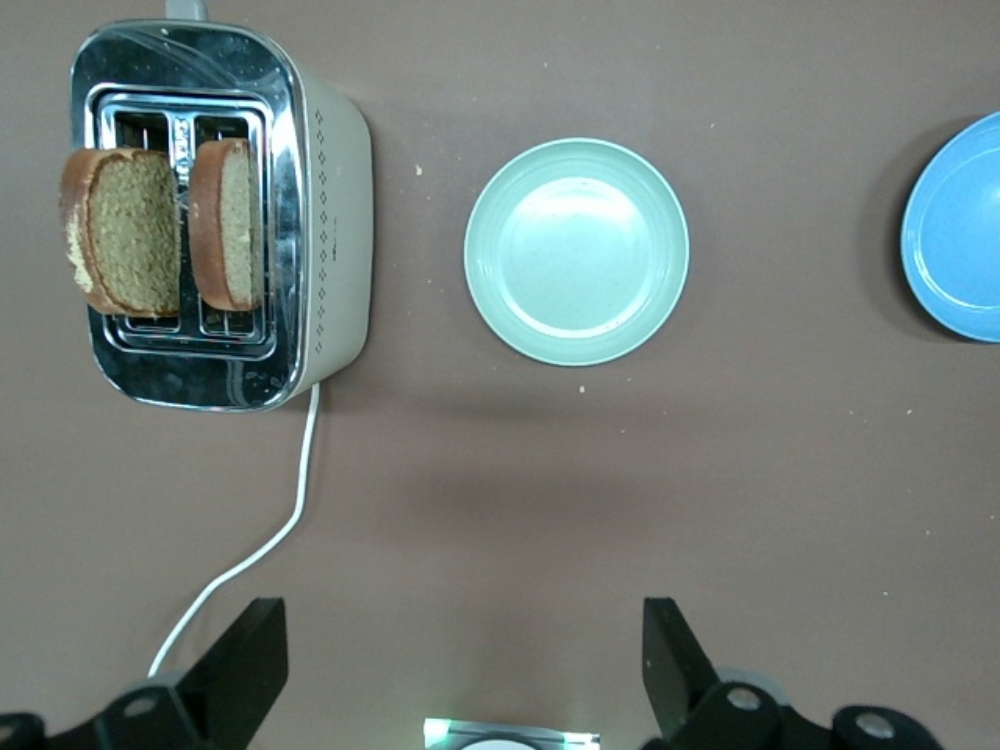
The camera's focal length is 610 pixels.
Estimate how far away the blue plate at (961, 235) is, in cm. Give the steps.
Physical size: about 16.2 cm
Opposite edges: (950, 139), (950, 330)
Apparent size = 330 - 139 = 191 px
Depth = focal length * physical size / apparent size = 610 * 16.2 / 191 = 51.7 cm
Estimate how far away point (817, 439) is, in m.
0.583
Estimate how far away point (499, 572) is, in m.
0.631
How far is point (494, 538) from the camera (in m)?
0.623
